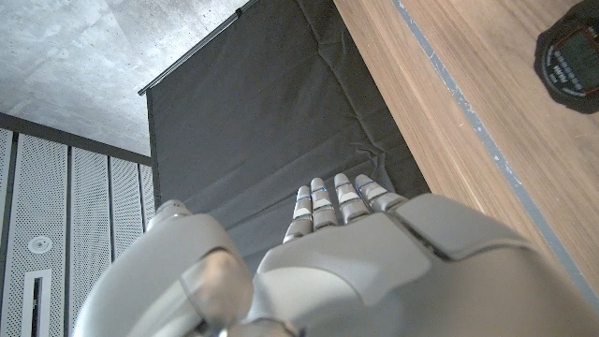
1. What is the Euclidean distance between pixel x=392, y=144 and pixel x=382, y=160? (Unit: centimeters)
approx. 4.6 cm
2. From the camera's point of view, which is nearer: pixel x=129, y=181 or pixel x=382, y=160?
pixel x=382, y=160
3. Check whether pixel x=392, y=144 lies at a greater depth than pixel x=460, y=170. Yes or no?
yes
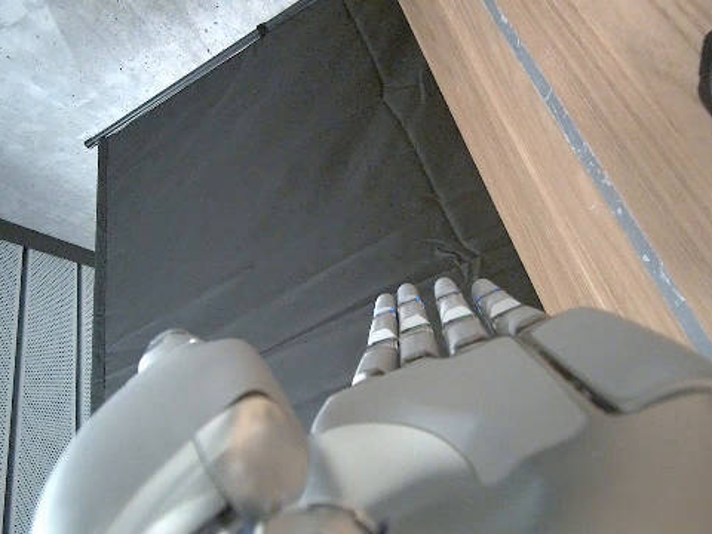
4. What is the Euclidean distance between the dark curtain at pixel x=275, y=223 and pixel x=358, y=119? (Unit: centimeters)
approx. 26.6 cm
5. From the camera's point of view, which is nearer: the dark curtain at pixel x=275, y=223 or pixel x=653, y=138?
pixel x=653, y=138
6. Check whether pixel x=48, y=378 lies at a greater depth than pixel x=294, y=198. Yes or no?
yes
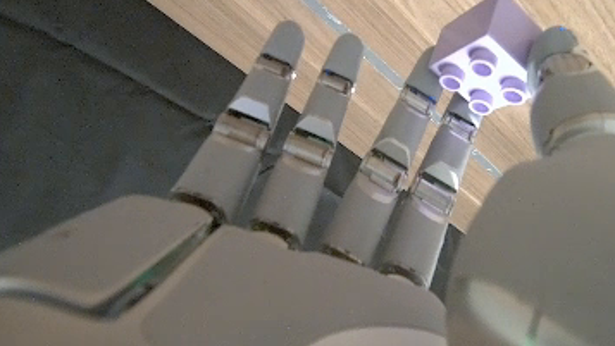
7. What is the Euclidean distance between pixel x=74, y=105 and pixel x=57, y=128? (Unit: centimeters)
approx. 2.9 cm
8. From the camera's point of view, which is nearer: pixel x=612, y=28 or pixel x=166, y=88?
pixel x=612, y=28
